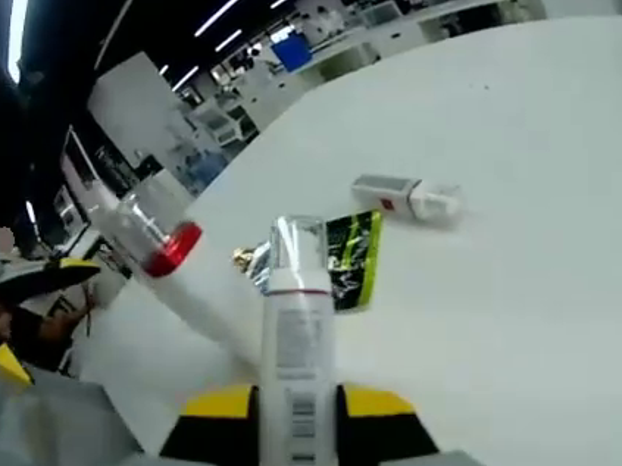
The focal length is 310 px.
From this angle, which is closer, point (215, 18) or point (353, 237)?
point (353, 237)

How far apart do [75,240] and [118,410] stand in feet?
4.388

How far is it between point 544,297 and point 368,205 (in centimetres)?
19.8

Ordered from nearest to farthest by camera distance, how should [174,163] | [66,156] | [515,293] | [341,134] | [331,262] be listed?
[515,293]
[331,262]
[341,134]
[66,156]
[174,163]

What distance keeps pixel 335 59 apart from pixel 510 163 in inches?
128.99

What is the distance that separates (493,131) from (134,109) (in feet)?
16.165

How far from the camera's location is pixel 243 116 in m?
3.284

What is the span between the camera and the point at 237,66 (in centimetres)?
506.8

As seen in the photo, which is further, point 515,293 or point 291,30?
point 291,30

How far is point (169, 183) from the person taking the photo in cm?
206.7

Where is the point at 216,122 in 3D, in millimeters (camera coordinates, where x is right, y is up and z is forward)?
(-1108, 1324, 3401)

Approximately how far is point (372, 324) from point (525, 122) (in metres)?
0.291

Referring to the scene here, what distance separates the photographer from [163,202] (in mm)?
162

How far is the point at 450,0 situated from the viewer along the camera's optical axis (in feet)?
7.201

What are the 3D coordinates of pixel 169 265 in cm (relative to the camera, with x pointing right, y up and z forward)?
(-7.8, -1.7, 15.7)

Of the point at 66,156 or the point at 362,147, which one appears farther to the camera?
the point at 66,156

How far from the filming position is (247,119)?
333.5 cm

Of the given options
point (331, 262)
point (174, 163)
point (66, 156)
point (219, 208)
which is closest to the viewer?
point (331, 262)

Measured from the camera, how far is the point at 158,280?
0.535 feet

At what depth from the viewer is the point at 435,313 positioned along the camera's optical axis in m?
0.188

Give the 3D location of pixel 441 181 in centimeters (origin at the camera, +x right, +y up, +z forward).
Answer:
(13.1, 5.2, 28.7)

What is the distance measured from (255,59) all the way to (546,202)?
5948 mm

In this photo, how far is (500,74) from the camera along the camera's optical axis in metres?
0.403
